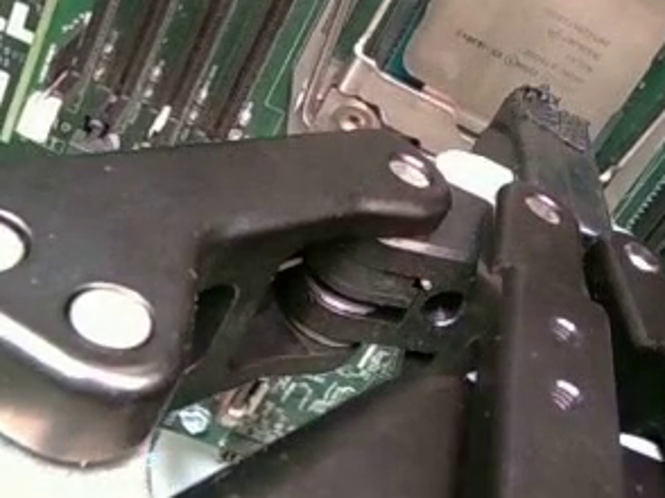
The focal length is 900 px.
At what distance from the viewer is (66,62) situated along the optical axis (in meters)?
0.17

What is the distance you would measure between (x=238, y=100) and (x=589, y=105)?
0.233 feet

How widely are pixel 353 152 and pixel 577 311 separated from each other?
35 millimetres

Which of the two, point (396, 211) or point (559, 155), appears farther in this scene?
point (559, 155)

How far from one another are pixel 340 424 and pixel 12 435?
2.6cm

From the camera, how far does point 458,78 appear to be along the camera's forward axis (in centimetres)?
17.3

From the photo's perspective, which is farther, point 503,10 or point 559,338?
point 503,10

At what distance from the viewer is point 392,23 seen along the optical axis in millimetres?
172

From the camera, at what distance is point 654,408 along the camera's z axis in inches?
3.90

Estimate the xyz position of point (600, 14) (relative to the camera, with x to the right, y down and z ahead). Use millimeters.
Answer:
(50, -44, 162)

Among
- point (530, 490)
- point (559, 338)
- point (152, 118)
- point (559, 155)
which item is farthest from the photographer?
point (152, 118)

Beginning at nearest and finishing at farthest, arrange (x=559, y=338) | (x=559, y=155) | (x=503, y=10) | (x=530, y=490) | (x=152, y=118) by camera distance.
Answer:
(x=530, y=490)
(x=559, y=338)
(x=559, y=155)
(x=503, y=10)
(x=152, y=118)

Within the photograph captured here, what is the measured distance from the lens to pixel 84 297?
7.6 centimetres

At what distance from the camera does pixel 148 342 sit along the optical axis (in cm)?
7.4

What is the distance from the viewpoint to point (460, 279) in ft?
0.37

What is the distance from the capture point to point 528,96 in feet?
0.51

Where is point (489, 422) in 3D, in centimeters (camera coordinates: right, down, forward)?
(1.4, 1.5, 8.0)

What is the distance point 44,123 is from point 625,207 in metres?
0.12

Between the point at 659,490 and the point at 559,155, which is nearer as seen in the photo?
the point at 659,490

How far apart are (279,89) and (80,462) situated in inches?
4.83

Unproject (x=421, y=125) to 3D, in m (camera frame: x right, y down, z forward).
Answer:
(0.018, -0.025, 0.181)

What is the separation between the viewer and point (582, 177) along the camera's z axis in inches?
5.39
